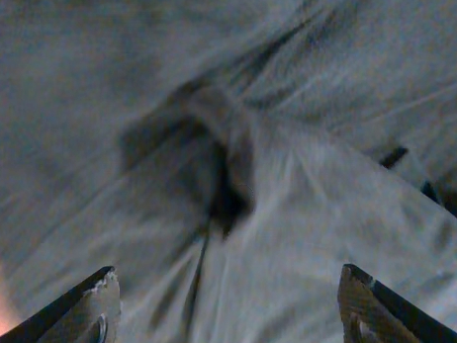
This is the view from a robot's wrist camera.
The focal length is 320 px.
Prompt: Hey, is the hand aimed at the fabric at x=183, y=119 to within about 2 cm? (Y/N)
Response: N

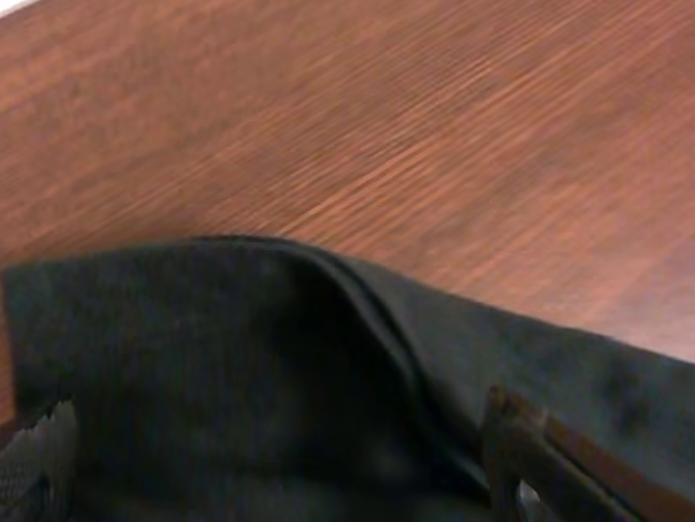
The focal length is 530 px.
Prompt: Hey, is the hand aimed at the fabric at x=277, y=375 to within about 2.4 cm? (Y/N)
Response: Y

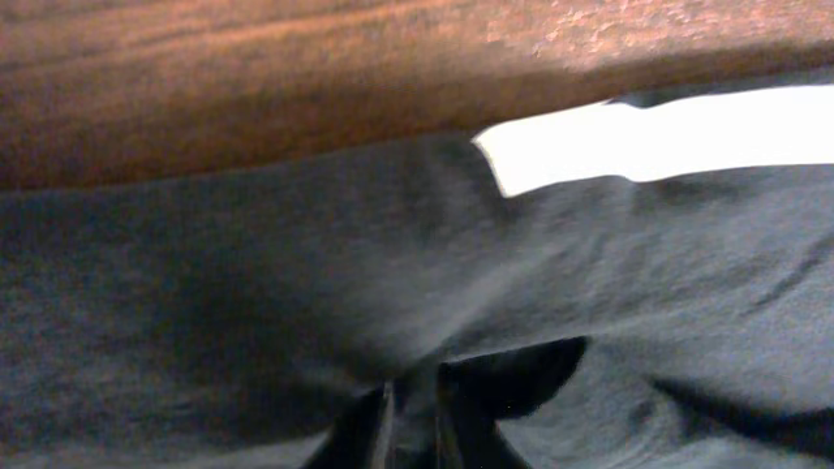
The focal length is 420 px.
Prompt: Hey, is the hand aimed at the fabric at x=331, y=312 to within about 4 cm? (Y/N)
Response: Y

